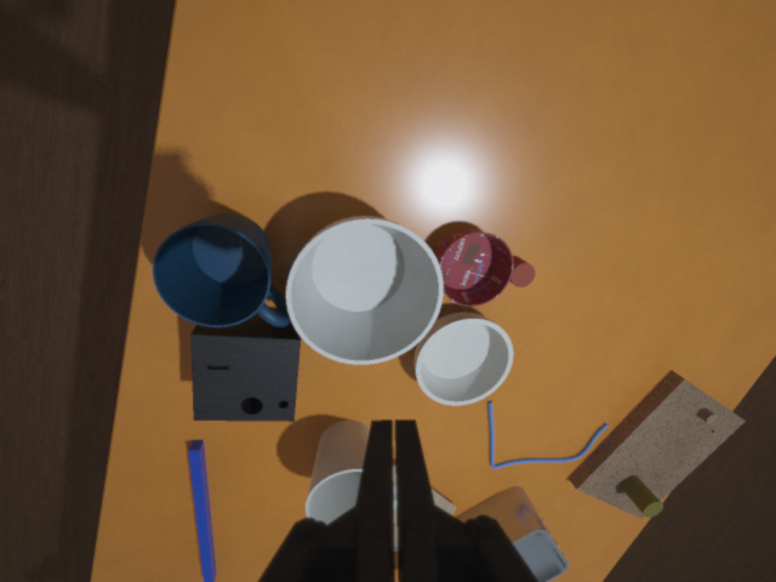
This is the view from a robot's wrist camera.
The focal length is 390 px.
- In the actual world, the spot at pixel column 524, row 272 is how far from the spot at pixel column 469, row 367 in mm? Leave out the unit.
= 123
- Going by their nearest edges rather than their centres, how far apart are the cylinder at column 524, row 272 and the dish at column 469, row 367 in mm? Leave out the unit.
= 40
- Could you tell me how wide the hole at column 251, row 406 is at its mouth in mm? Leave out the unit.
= 18
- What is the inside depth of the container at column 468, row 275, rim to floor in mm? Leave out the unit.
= 29
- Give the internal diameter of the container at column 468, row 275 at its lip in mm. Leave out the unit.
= 68
